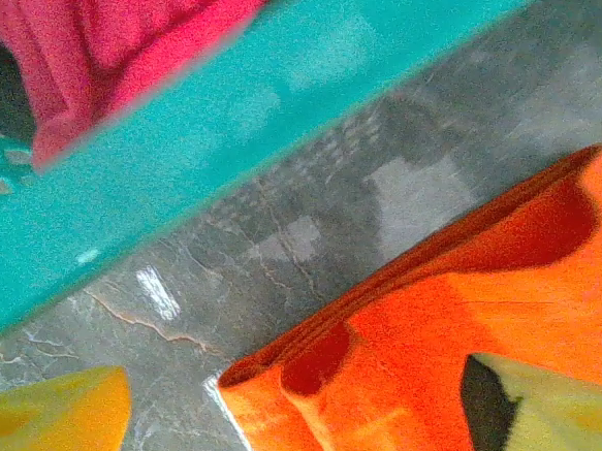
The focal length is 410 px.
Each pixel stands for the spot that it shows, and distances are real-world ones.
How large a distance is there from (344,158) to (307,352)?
6.7 cm

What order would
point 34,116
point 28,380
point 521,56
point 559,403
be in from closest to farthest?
point 559,403, point 34,116, point 521,56, point 28,380

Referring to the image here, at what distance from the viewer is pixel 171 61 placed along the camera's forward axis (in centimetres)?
11.0

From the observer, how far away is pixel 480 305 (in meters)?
0.123

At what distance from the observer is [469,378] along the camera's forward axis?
3.60 inches

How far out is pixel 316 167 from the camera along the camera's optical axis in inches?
5.71

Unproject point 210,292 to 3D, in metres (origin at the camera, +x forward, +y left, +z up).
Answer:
(0.151, 0.034, -0.025)

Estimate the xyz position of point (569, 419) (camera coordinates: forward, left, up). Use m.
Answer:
(0.066, -0.043, -0.031)

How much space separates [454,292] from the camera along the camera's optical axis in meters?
0.125

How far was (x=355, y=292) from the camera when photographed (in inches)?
5.63

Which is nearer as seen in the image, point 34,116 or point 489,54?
point 34,116

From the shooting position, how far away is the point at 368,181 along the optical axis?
0.144 meters

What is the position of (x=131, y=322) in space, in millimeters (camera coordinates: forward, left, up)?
(154, 65, -37)

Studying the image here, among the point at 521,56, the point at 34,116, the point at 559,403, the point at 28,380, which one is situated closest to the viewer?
the point at 559,403

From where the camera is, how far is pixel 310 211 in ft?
0.479

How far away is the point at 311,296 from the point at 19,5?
121 millimetres

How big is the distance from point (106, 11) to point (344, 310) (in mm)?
113

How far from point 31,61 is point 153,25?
0.036m

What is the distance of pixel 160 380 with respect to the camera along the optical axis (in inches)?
6.06

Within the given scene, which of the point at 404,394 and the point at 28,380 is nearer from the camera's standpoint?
the point at 404,394

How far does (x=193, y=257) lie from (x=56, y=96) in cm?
6.9

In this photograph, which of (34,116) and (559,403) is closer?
(559,403)

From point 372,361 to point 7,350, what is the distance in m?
0.146
